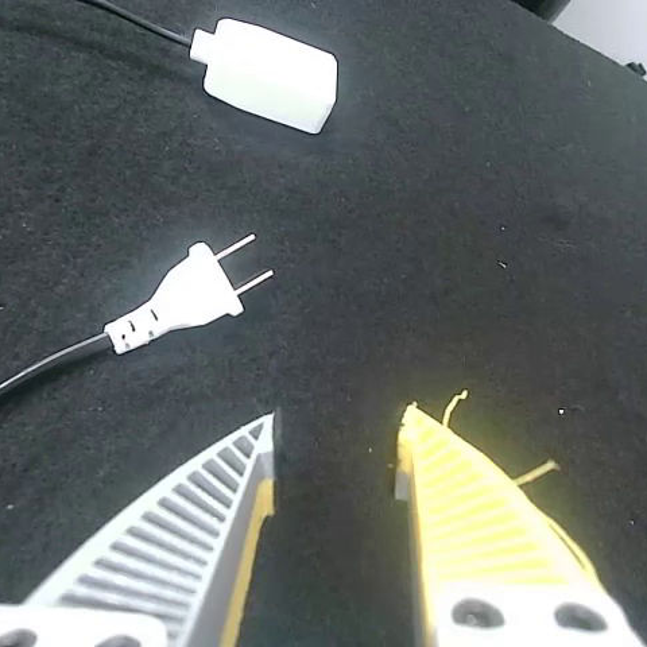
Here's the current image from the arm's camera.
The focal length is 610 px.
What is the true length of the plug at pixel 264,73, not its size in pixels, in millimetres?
57 millimetres
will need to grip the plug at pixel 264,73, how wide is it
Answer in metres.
0.033 metres
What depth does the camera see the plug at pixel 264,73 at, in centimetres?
23.4 centimetres
